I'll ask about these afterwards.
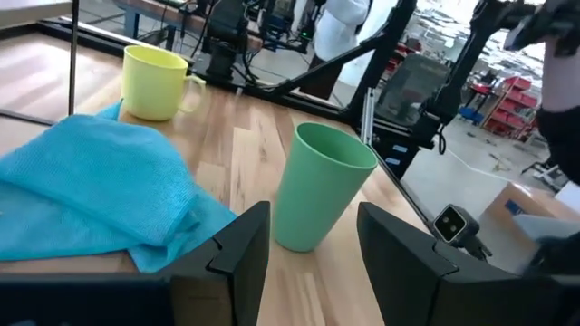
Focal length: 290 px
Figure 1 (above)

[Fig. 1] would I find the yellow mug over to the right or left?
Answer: left
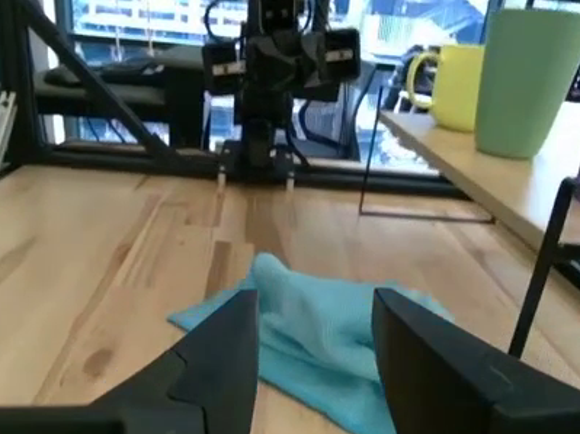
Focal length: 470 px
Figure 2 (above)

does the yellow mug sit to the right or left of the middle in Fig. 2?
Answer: right
